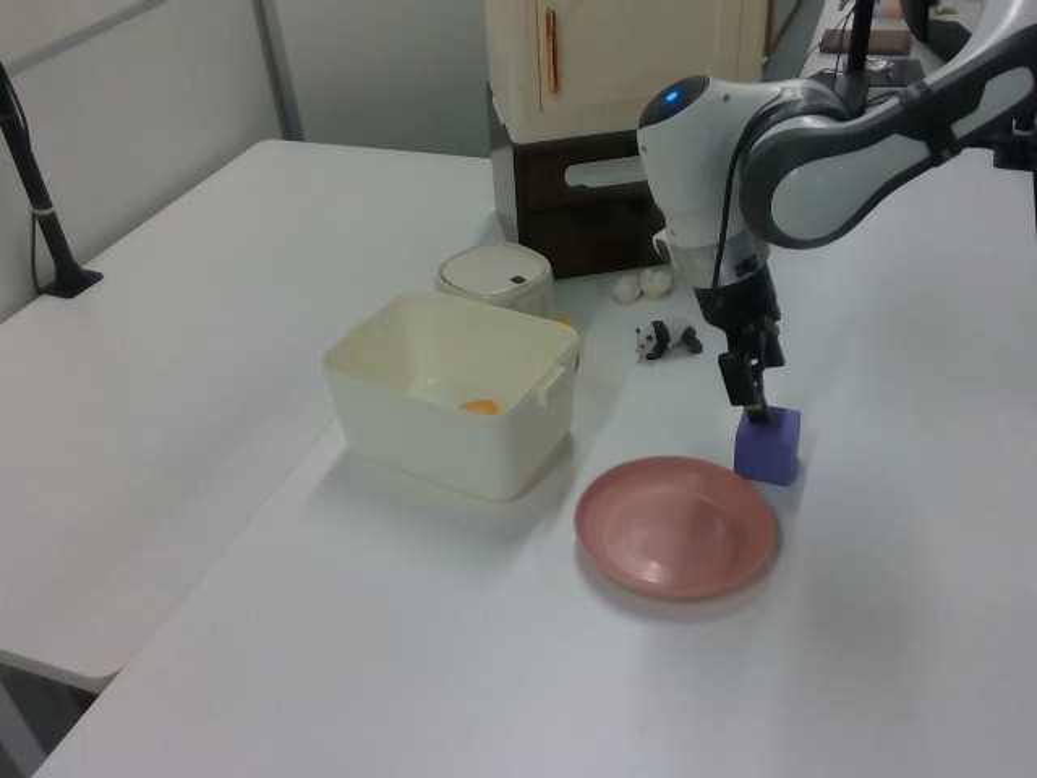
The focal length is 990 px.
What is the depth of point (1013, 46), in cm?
72.2
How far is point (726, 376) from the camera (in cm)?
96.0
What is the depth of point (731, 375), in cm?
96.0
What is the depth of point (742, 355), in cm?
94.4
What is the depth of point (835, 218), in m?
0.780
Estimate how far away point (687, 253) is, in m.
0.916
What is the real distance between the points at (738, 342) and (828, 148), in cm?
25.3
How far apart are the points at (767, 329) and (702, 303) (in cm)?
10.6
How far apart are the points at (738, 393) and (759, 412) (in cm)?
3.0
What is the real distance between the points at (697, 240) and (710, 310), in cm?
8.7
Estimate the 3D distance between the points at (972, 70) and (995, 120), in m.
0.045
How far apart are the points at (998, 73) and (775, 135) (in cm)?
16.4
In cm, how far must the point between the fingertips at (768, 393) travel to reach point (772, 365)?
4.4
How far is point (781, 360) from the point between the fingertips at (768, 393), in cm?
4.5
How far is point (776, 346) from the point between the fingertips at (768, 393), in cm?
5.2
